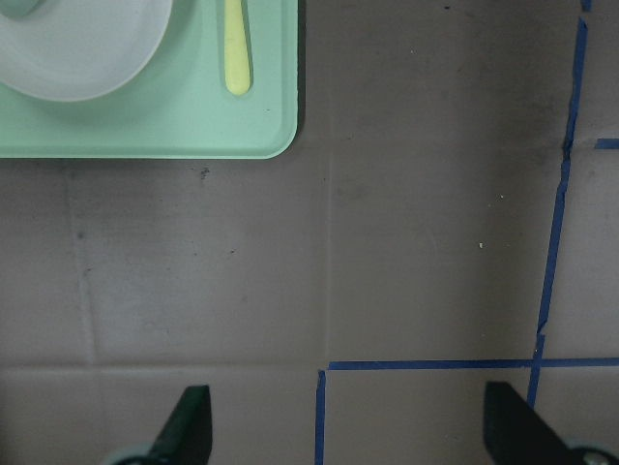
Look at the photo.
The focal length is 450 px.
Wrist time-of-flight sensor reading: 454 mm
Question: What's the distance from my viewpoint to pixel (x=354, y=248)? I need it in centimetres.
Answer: 46

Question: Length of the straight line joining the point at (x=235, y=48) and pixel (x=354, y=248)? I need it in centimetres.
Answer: 22

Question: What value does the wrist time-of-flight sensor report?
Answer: 454 mm

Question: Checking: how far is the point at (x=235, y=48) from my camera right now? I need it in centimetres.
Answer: 40

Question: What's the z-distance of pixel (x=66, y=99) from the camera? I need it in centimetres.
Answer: 39

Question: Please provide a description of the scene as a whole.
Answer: A pale green tray lies at the upper left of a grey-brown surface, carrying a round white dish and a slender yellow object, both only partly in view. Strips of blue tape form lines along the right side and the lower part of the surface. Two dark gripper fingers are visible at the bottom edge of the image.

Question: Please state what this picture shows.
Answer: The picture shows a pale green tray holding a round white dish and a slender yellow object, resting on a grey-brown surface marked with blue tape.

